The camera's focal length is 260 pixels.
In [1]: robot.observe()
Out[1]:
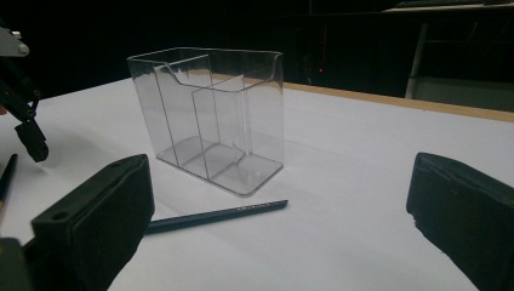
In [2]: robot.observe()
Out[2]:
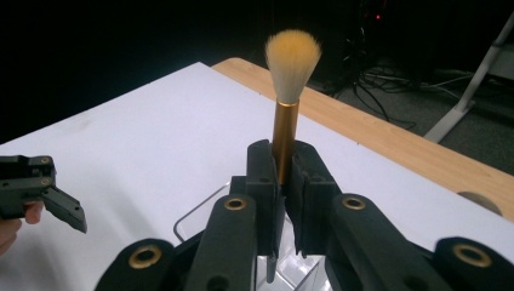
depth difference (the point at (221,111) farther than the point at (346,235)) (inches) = 15.6
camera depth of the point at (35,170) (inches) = 8.4
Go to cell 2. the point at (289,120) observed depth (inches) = 3.4
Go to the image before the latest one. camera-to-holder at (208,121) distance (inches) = 7.7
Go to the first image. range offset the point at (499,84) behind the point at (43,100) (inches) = 31.0
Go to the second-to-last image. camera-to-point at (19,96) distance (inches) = 9.9
